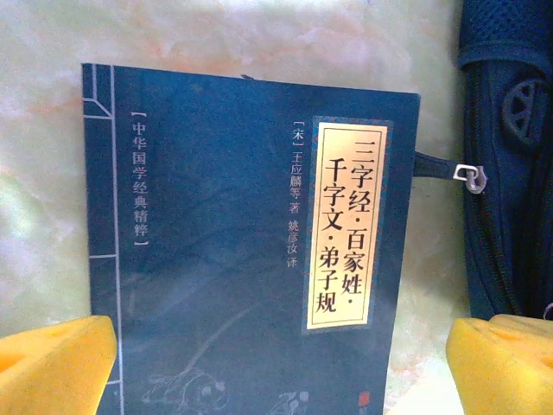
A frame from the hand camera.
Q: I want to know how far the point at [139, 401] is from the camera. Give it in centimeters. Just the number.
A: 13.2
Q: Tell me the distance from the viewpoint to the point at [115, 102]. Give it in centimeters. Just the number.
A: 11.6
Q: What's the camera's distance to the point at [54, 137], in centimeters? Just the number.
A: 11.9
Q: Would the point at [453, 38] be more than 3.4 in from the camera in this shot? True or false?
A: True.
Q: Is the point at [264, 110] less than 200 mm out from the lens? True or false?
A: True.
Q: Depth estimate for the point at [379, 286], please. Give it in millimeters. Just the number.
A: 158
